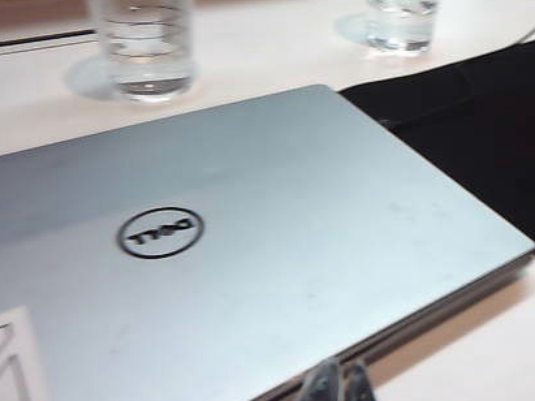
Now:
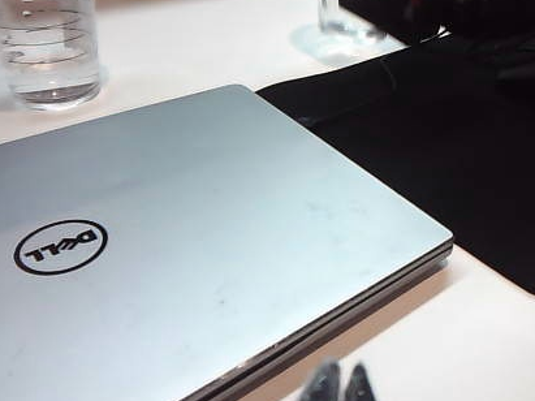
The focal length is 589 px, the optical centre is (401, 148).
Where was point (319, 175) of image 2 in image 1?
[401, 177]
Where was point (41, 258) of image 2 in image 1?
[142, 242]
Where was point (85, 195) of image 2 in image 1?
[181, 184]
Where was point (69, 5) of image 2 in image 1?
[170, 3]
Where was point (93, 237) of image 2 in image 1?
[190, 225]
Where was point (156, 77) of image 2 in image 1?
[243, 74]
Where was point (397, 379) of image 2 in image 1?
[478, 387]
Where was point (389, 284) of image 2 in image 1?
[471, 291]
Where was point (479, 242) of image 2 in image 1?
out of view
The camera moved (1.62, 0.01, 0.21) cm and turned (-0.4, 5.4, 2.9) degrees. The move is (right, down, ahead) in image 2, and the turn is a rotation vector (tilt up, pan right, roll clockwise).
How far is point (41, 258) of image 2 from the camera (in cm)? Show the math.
Same point in image 1: (142, 242)
Lens distortion: small
With the camera's turn undone = (142, 242) rotated by (0.4, -5.4, -2.9) degrees = (78, 257)
Disparity in x = 78 - 41 = 37 px
Pixels from centre = 78 - 401 = -323 px
Depth = (focal length * move right - pixels from centre * move ahead) / disparity = (589 * 1.62 - (-323) * 0.21) / 37 = (954.18 - (-67.83)) / 37 = 1022.01 / 37 = 27.6 cm
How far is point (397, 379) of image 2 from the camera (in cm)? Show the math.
Same point in image 1: (478, 387)
Lens distortion: small
With the camera's turn undone = (478, 387) rotated by (0.4, -5.4, -2.9) degrees = (434, 377)
Disparity in x = 434 - 397 = 37 px
Pixels from centre = 434 - 401 = 33 px
Depth = (focal length * move right - pixels from centre * move ahead) / disparity = (589 * 1.62 - 33 * 0.21) / 37 = (954.18 - 6.93) / 37 = 947.25 / 37 = 25.6 cm
